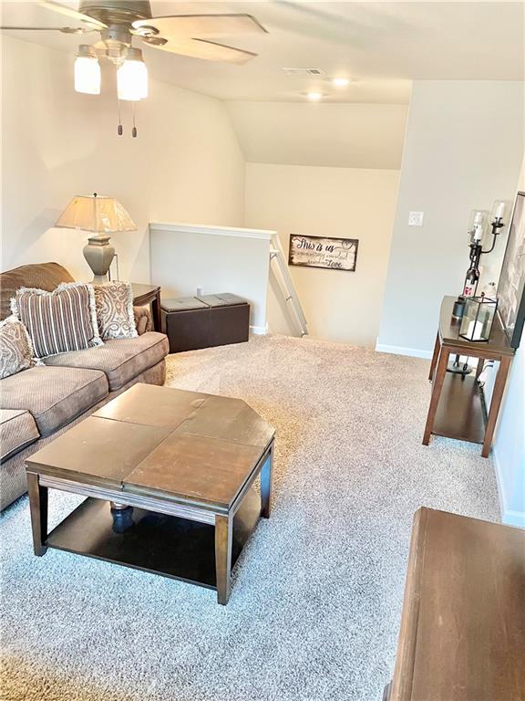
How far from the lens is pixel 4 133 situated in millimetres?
3041

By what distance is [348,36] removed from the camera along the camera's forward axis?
8.49ft

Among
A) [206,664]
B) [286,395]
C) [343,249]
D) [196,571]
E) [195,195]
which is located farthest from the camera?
[343,249]

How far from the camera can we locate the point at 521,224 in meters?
3.05

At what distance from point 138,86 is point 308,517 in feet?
6.92

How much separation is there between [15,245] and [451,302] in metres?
3.14

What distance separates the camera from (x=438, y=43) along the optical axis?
8.69 feet

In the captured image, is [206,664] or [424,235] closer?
[206,664]

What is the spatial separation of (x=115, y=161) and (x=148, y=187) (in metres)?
0.54

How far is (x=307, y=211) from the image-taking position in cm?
661

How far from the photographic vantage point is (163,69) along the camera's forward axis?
3.89 m

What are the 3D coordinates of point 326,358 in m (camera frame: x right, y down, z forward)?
(0.58, 0.07, 4.41)

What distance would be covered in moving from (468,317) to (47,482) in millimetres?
2395

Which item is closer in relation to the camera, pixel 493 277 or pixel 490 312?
pixel 490 312

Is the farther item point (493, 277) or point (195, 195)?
point (195, 195)

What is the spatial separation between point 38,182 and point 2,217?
409 millimetres

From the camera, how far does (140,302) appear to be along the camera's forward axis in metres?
3.85

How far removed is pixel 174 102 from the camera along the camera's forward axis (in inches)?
187

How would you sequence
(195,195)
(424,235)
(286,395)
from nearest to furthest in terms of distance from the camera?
(286,395) → (424,235) → (195,195)

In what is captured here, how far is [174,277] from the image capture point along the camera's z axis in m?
4.96

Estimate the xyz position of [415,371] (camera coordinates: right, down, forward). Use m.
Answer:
(1.31, 0.18, 4.21)

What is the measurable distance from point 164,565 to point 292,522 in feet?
2.10

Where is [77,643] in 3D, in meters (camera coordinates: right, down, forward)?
(-0.61, 0.97, 1.62)
